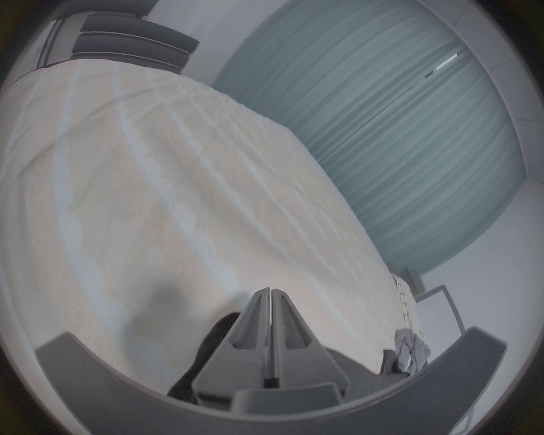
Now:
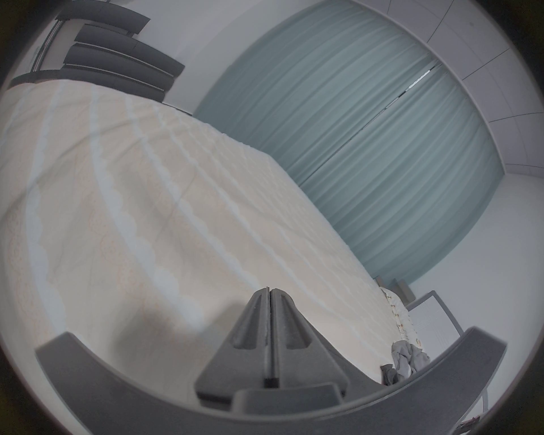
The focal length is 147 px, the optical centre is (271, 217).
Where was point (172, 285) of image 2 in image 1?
[189, 221]
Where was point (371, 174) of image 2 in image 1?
[393, 156]
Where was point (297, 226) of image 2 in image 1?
[313, 195]
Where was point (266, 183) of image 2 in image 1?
[284, 152]
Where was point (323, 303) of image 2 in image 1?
[334, 269]
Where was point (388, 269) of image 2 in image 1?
[402, 256]
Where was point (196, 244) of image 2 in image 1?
[214, 191]
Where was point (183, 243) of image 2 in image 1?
[203, 188]
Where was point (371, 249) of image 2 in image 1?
[387, 233]
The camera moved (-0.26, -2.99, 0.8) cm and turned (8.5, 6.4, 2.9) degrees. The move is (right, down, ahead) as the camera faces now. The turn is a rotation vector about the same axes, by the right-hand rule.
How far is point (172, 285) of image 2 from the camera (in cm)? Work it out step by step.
In image 1: (189, 221)
Lens distortion: too large to triangulate
Depth by eye ~ 9.5 cm
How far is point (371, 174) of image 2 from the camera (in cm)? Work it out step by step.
In image 1: (393, 156)
Lens distortion: too large to triangulate
Depth by eye ~ 113.1 cm
